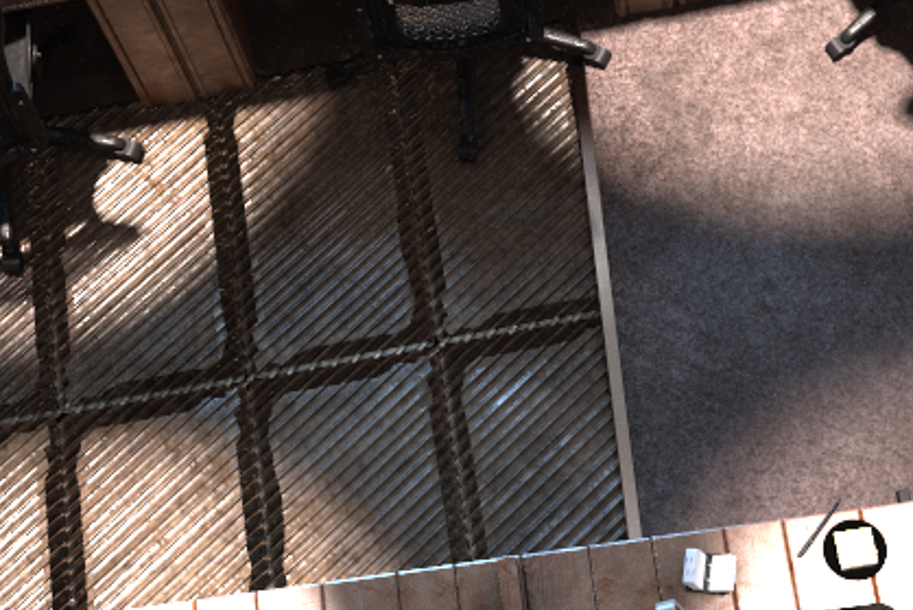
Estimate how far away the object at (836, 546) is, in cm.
401.6
